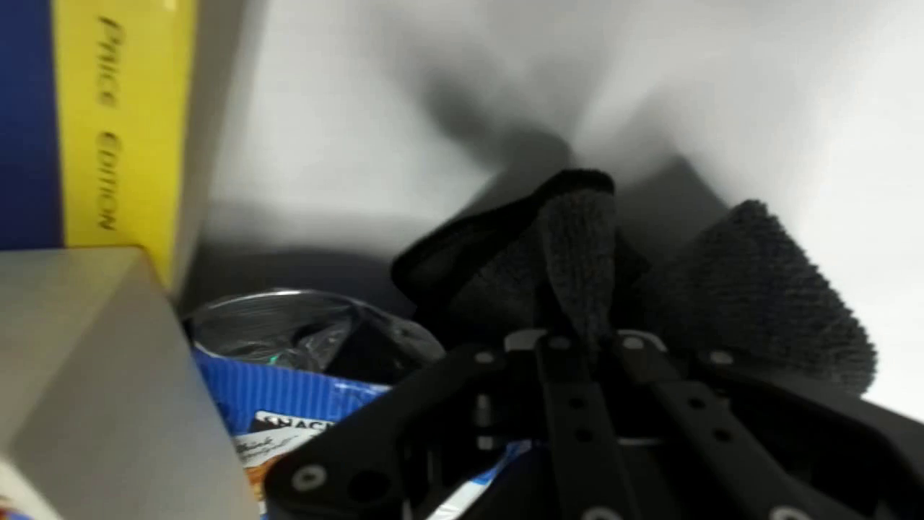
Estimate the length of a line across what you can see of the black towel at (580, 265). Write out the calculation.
Actual size ≈ 13.0 cm
Opposite edges: (413, 246), (837, 295)
Apparent size = √((837 - 413)² + (295 - 246)²) = 427 px
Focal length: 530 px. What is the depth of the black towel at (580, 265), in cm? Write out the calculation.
Depth = focal length · actual size / apparent size = 530 · 13.0 / 427 = 16.1 cm
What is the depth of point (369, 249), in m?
0.192
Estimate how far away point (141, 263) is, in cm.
13.4
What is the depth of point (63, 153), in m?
0.117
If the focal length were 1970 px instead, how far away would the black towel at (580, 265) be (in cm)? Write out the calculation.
Depth = focal length · actual size / apparent size = 1970 · 13.0 / 427 = 60.0 cm
